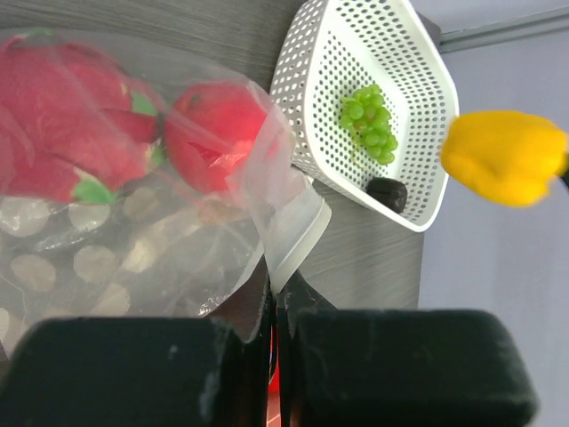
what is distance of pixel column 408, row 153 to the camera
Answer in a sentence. The distance between the lens and pixel column 408, row 153 is 59.8 cm.
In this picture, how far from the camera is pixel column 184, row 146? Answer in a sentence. Looking through the camera, pixel column 184, row 146 is about 23.5 cm away.
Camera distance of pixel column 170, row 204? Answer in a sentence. From the look of it, pixel column 170, row 204 is 25.6 cm from the camera.
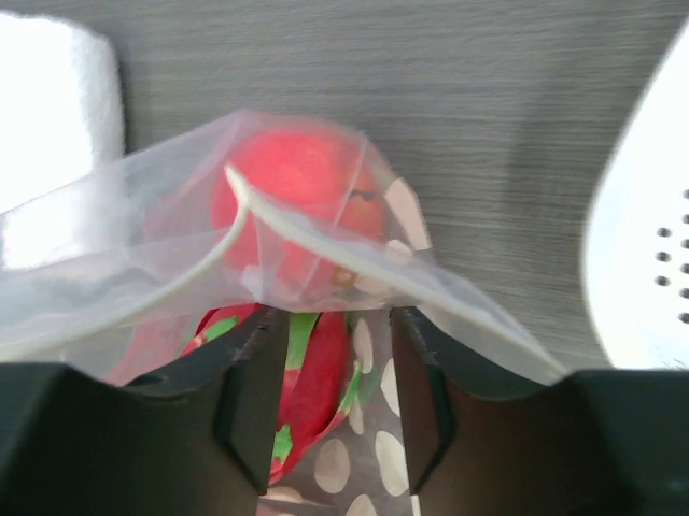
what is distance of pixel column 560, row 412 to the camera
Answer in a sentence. The distance between the lens and pixel column 560, row 412 is 3.9 cm.
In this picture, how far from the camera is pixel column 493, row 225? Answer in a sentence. Looking through the camera, pixel column 493, row 225 is about 24.0 cm away.
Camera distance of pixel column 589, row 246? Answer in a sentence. From the look of it, pixel column 589, row 246 is 14.7 cm from the camera.
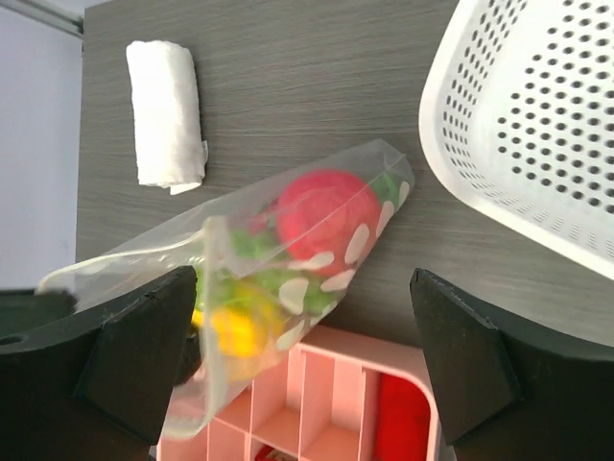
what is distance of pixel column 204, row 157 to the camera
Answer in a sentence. The distance between the lens and pixel column 204, row 157 is 48.8 cm.
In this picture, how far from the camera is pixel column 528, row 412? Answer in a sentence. Looking through the camera, pixel column 528, row 412 is about 7.0 cm away.
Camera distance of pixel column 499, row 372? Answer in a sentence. From the look of it, pixel column 499, row 372 is 7.9 cm from the camera.
